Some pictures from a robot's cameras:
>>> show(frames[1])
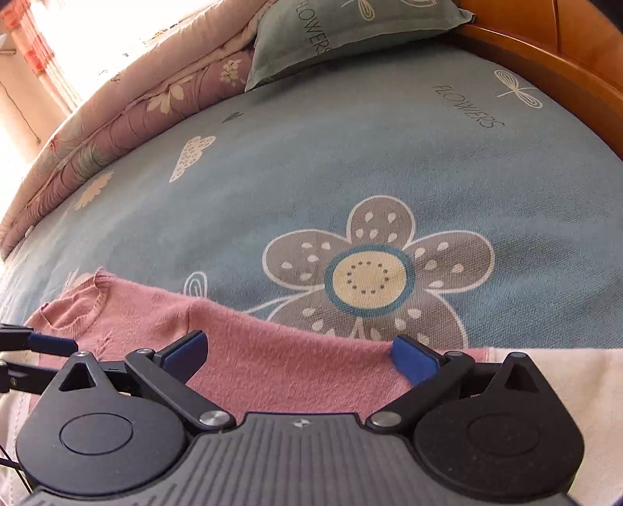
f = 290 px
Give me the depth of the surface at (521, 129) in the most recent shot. Approx. 8.2in
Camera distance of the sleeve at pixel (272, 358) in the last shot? Approx. 6.4in
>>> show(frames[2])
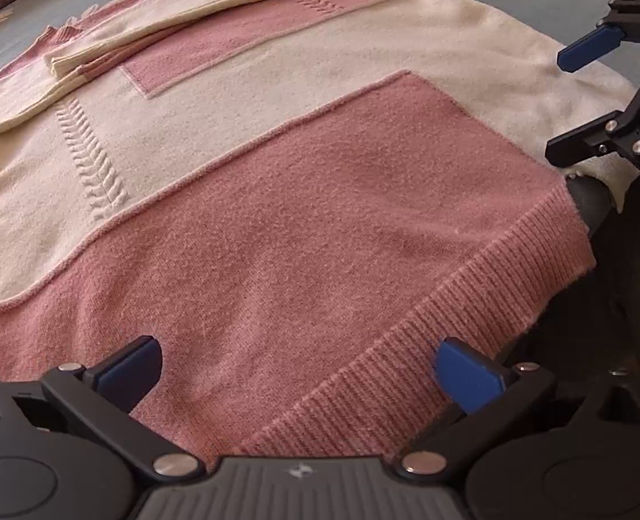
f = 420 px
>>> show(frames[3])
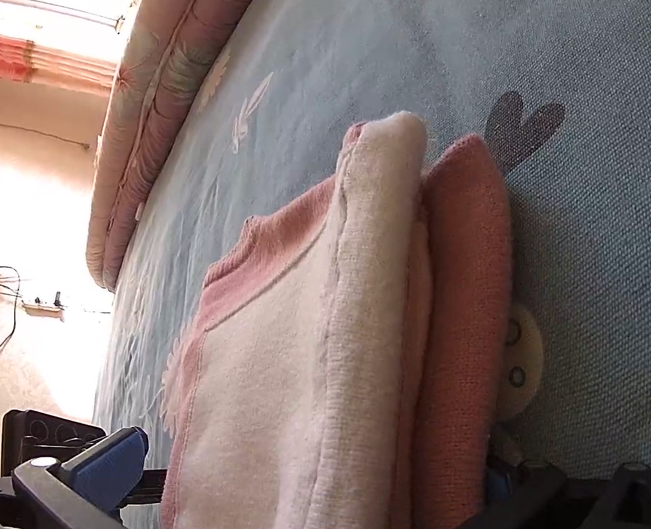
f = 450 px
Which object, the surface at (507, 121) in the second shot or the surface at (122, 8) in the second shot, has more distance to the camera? The surface at (122, 8) in the second shot
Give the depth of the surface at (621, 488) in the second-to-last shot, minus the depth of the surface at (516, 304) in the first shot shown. -3.3in
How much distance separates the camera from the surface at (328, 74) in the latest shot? Approx. 13.2in
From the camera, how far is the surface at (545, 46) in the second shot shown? Approx. 10.8in
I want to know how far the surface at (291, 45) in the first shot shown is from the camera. Approx. 15.6in
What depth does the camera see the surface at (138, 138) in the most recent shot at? Approx. 44.9in
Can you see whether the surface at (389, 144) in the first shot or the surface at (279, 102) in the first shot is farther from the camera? The surface at (279, 102) in the first shot
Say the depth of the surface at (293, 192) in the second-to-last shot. Approx. 7.9in
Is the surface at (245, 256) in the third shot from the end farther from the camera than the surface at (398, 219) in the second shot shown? Yes
